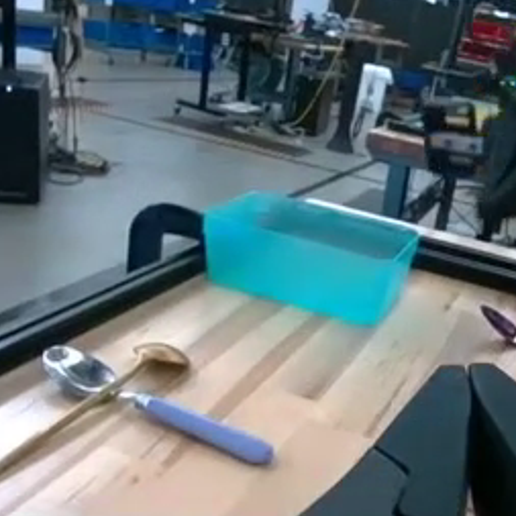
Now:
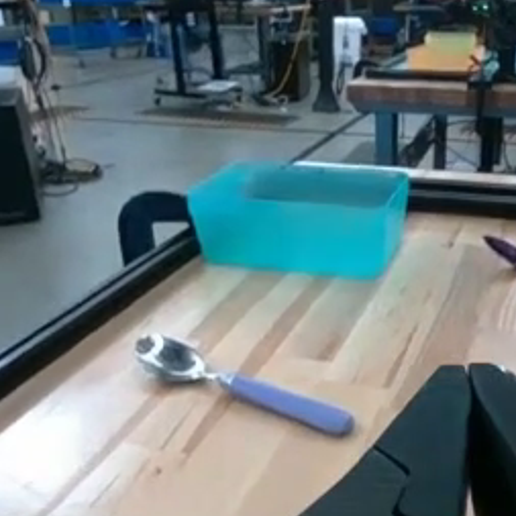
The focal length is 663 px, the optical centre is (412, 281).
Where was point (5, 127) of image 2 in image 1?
[24, 108]
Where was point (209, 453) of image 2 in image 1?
[186, 472]
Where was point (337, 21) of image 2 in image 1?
[366, 67]
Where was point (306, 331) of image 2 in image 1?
[298, 367]
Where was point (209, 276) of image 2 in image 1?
[209, 295]
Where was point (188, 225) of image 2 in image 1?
[199, 243]
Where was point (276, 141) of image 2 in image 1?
[285, 171]
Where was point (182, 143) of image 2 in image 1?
[193, 155]
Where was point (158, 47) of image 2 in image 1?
[188, 60]
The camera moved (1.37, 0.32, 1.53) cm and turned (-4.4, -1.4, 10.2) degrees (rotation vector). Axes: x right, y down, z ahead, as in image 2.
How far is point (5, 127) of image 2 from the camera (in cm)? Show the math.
Match in image 1: (24, 108)
Lens distortion: too large to triangulate
Estimated depth ~ 303.5 cm
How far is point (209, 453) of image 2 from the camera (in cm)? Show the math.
Match in image 1: (186, 472)
Lens distortion: small
Corrected for the turn = (186, 472) rotated by (4.4, 1.4, -10.2) degrees = (240, 451)
Shift in x = 240 - 209 = 31 px
Pixels from centre = 240 - 412 = -172 px
Depth = (focal length * move right - pixels from centre * move ahead) / shift = (663 * 1.37 - (-172) * 1.53) / 31 = (908.31 - (-263.16)) / 31 = 1171.47 / 31 = 37.8 cm
